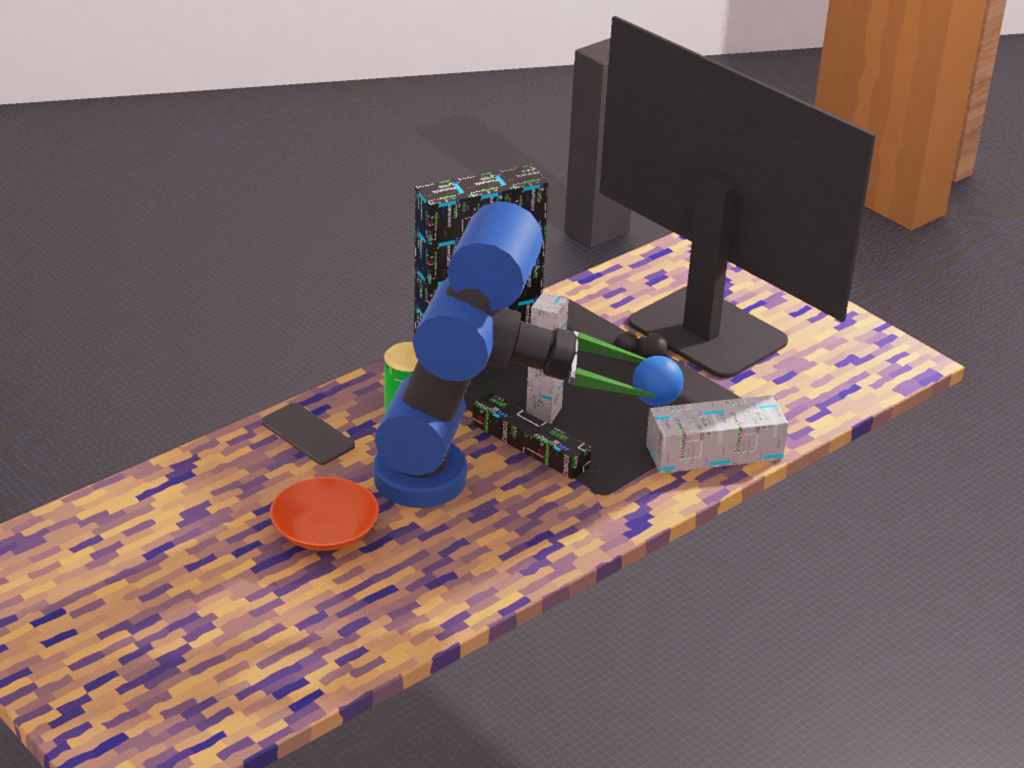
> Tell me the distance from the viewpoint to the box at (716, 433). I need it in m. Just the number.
2.73
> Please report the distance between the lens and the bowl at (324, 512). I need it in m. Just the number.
2.65
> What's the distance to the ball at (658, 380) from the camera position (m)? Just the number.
2.50
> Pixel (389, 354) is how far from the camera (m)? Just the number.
2.79
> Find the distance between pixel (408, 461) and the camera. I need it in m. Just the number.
2.64
